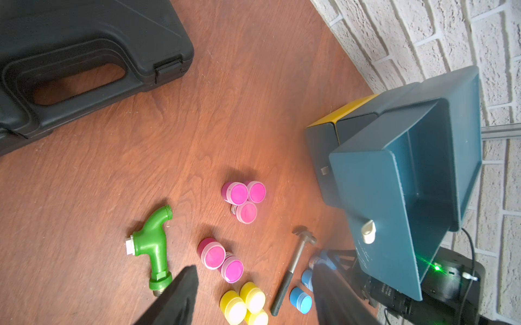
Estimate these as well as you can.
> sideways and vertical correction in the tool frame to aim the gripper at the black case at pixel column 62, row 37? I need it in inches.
6.4 inches left and 4.3 inches up
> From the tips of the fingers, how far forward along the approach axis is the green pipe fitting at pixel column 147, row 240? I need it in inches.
3.9 inches
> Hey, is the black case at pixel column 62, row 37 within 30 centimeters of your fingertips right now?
yes
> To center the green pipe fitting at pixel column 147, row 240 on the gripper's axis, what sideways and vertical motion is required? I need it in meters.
0.134 meters left and 0.089 meters down
